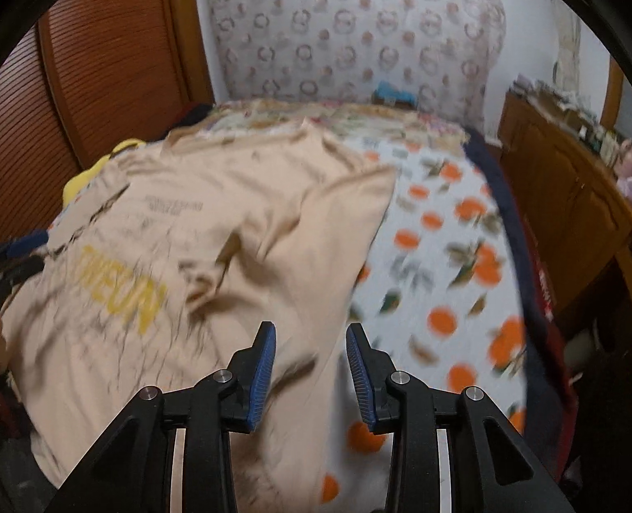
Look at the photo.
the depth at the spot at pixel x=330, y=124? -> about 103.4 centimeters
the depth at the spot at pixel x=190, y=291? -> about 16.9 centimeters
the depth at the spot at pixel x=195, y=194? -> about 24.8 centimeters
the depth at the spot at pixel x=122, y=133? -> about 75.2 centimeters
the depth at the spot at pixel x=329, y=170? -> about 24.9 centimeters
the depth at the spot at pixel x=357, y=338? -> about 10.4 centimeters
